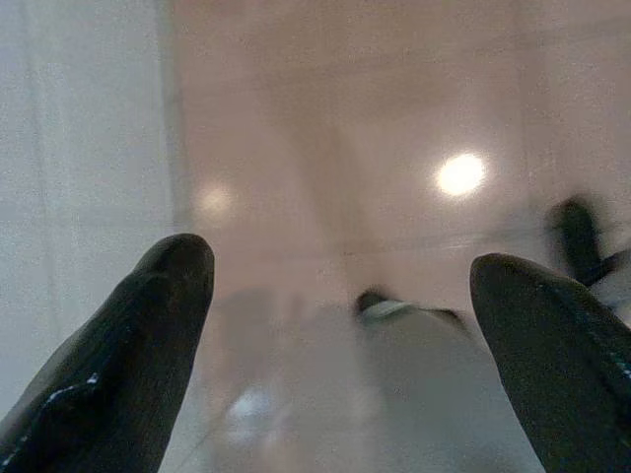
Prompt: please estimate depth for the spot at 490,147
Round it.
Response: roughly 60 cm

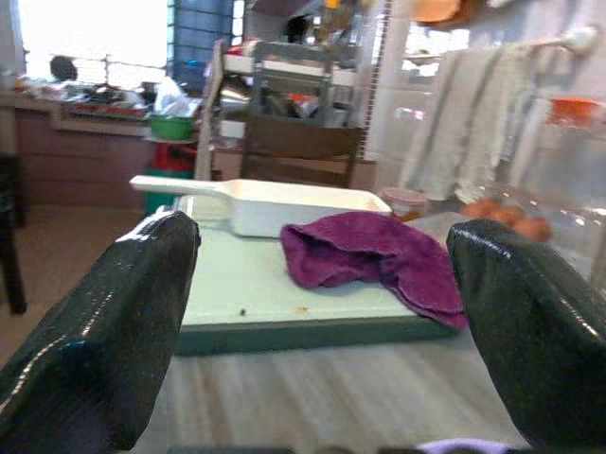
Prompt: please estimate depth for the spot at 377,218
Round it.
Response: roughly 42 cm

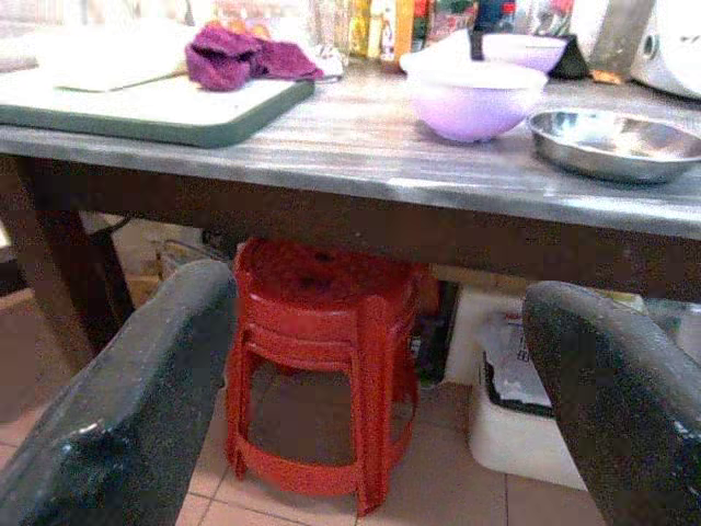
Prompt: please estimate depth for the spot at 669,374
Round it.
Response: roughly 6 cm

